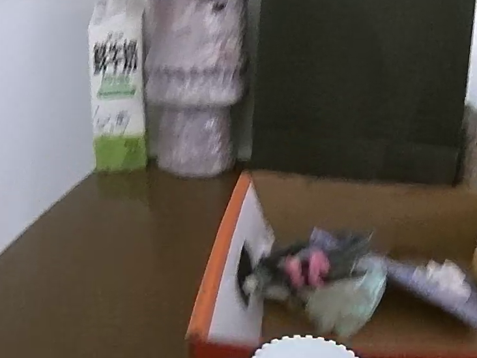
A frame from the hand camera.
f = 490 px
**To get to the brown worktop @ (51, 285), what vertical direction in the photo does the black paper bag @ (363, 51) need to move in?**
Down

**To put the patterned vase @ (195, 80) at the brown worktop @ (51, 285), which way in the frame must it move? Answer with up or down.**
Down

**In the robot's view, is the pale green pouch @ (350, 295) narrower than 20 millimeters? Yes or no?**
No

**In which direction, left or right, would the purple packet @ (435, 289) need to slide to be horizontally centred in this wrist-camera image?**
Left

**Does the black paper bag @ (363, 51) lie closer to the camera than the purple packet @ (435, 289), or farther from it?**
Farther

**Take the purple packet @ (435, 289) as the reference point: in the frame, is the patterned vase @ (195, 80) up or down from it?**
Up

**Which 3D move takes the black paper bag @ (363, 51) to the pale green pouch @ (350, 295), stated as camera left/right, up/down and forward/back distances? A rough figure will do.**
38 millimeters left / 264 millimeters down / 217 millimeters back

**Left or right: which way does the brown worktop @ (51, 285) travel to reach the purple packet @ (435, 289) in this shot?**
Right

